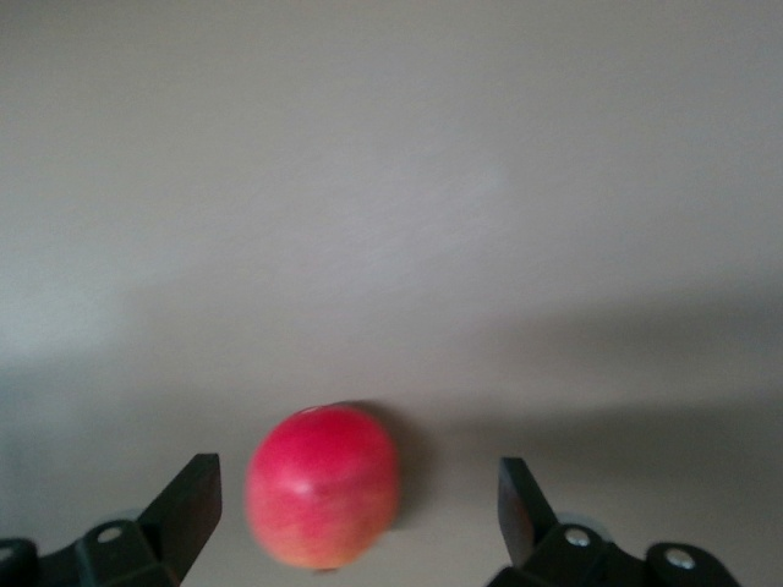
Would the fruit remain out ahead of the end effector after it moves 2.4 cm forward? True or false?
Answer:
True.
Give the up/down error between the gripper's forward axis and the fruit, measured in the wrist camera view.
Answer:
Down by 2.9 cm.
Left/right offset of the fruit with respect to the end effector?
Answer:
Left by 2.0 cm.
